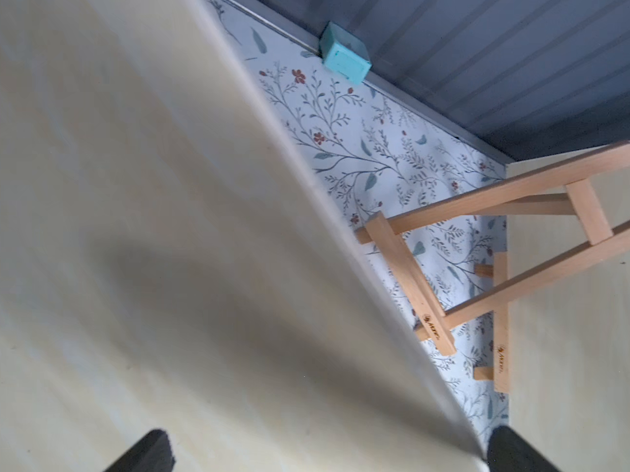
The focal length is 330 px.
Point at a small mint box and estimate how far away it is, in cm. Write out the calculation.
Pixel: (345, 55)
Opposite edges: (320, 39), (369, 69)
Size in the image = √((369 − 320)² + (69 − 39)²) = 57 px
Real size ≈ 7.3 cm
Depth = focal length × real size / size in the image = 330 × 7.3 / 57 = 42.3 cm
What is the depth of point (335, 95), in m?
0.44
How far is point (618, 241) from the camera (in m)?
0.29
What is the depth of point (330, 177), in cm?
41.6
